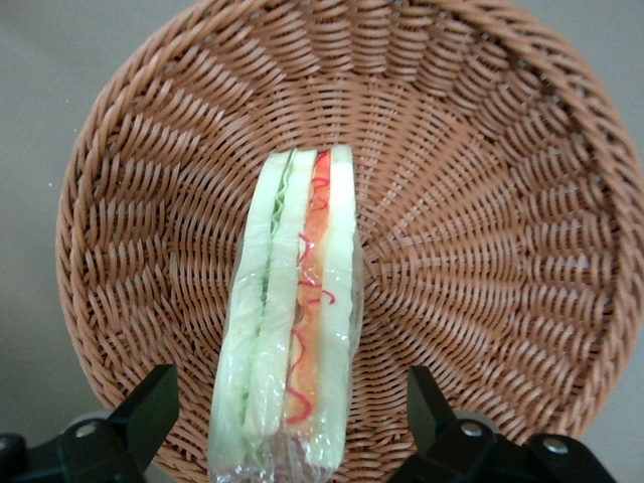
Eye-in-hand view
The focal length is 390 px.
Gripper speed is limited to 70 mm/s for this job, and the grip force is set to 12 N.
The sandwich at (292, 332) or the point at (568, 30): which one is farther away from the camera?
point at (568, 30)
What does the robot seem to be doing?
Picking up or placing a packaged food item
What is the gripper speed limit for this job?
70 mm/s
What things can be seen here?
A wrapped sandwich, a woven basket and black gripper fingers
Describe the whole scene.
A round, brown woven basket sits on a plain grey surface, seen from above. Inside it lies a sandwich in clear wrapping, with pale bread, a green layer and an orange filling streaked with red. Two black gripper fingers reach in from the bottom edge of the photo.
